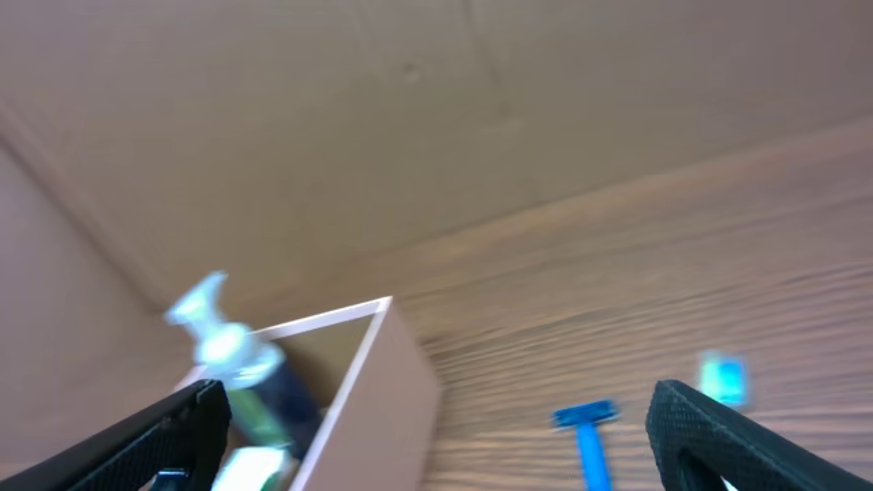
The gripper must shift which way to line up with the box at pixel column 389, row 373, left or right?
left
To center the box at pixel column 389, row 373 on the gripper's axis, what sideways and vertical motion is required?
left by 0.031 metres and down by 0.138 metres
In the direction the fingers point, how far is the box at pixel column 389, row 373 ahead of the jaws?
0.170 metres
